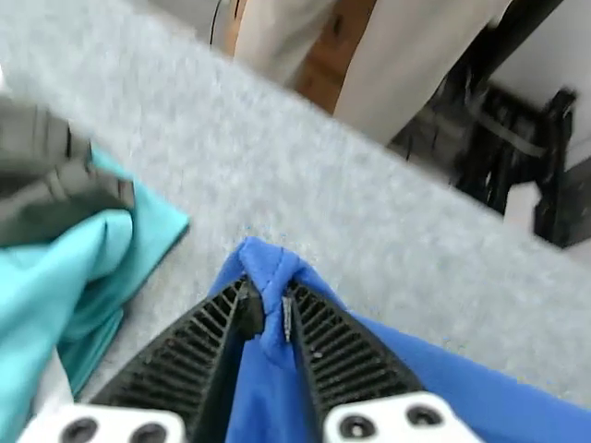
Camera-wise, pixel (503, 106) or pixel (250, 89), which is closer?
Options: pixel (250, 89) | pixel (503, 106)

pixel (250, 89)

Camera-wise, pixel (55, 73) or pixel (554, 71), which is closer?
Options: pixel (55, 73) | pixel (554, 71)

pixel (55, 73)

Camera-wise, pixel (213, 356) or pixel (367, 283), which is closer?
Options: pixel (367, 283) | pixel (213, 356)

pixel (213, 356)

